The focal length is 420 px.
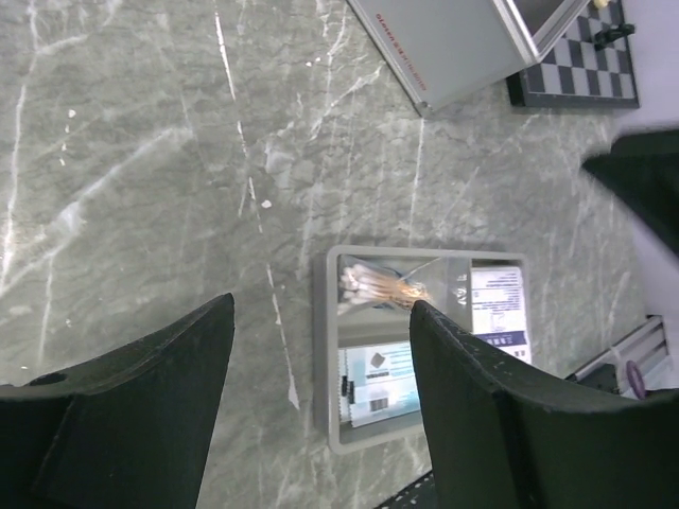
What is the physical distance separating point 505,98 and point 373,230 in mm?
255

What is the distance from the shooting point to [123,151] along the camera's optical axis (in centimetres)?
25.1

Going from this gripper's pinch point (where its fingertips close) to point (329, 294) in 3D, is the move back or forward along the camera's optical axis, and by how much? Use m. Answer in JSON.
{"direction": "forward", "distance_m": 0.136}

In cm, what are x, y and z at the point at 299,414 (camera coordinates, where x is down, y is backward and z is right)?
(11.5, -30.3, -2.8)

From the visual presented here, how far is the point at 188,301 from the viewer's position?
26.6cm

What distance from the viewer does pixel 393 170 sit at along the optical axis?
14.54 inches

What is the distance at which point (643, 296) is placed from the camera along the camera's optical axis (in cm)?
63.7

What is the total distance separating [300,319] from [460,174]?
229 mm

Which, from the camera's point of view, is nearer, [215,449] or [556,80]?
[215,449]

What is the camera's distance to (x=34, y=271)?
0.223 meters

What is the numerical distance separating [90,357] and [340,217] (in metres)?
0.196

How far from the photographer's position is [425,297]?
0.349 m

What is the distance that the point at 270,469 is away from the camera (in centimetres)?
28.8

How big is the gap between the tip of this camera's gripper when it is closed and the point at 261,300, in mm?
152

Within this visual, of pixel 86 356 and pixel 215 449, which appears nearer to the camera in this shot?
pixel 86 356

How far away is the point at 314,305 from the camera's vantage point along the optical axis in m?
0.314

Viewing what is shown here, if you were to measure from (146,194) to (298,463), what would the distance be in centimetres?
21.4

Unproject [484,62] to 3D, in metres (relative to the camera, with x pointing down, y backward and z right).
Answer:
(-0.149, -0.314, 0.111)

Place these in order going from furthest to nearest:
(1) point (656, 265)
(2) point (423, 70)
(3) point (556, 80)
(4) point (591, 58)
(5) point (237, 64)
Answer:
(1) point (656, 265) > (4) point (591, 58) > (3) point (556, 80) > (2) point (423, 70) > (5) point (237, 64)

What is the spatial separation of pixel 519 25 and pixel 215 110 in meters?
0.217

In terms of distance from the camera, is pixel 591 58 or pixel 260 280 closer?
pixel 260 280

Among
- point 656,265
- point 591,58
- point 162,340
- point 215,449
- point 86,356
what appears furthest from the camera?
point 656,265

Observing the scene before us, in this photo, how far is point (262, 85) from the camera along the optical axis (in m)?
0.305

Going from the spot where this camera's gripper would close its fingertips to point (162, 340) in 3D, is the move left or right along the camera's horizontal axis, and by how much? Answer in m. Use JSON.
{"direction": "left", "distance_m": 0.036}

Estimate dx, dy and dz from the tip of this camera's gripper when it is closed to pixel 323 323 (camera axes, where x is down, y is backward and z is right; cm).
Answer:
(3.2, -15.7, -0.5)

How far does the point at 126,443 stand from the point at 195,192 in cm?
22.0

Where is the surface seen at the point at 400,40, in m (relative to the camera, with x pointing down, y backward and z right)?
(-0.181, -0.344, 0.052)
